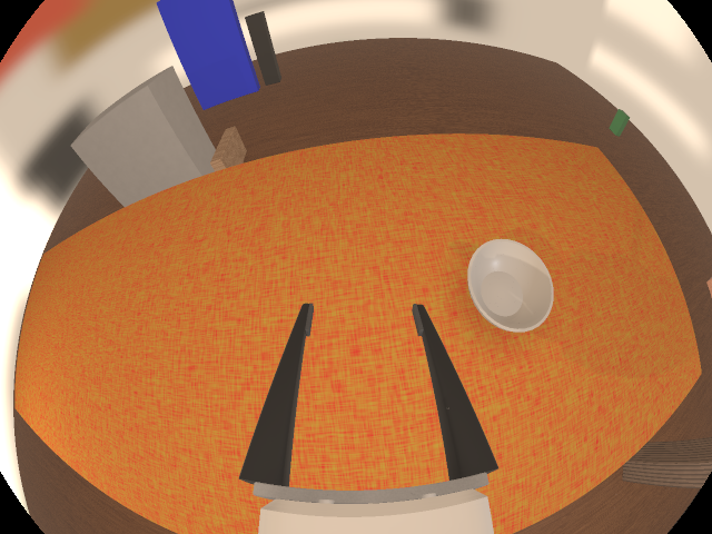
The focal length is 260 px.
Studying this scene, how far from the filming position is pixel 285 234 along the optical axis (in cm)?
30.4

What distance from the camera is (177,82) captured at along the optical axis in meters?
0.911

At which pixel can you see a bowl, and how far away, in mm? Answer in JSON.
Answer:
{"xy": [510, 285], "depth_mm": 243}

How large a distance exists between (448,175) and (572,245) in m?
0.205

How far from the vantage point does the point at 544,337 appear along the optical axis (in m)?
0.214

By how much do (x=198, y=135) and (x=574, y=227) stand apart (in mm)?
1746

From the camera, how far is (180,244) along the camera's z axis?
1.041 feet

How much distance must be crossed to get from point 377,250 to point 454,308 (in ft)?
0.340

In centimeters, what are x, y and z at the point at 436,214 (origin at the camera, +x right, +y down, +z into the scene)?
(9.9, -6.5, 29.9)

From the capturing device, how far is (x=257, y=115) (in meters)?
1.804

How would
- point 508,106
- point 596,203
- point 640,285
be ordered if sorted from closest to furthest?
point 640,285 → point 596,203 → point 508,106

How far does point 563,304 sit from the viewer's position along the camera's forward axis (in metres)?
0.227

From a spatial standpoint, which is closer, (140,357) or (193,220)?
(140,357)

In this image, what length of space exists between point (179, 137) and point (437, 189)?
1400 millimetres

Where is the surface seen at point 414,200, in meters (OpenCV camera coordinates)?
(0.074, -0.084, 0.311)

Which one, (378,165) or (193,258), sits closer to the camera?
(193,258)

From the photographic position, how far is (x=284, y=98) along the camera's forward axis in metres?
1.910

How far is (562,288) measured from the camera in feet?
0.775
